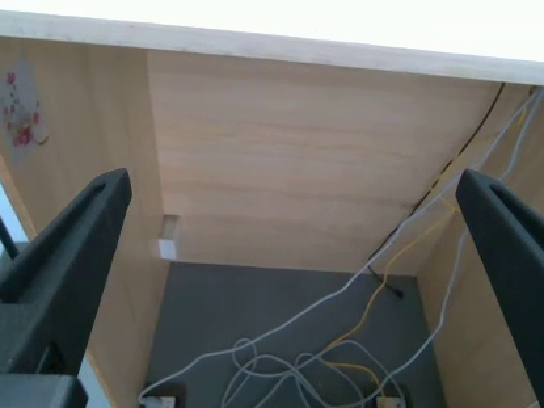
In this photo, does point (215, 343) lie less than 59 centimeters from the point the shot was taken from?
no

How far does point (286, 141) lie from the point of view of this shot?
I'd say 94.0 centimeters.

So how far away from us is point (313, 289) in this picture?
About 122.5 centimeters.

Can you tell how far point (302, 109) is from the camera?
88.5 centimeters, roughly.

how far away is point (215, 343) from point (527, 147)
I'd say 82.3 centimeters.

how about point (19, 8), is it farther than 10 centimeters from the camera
yes

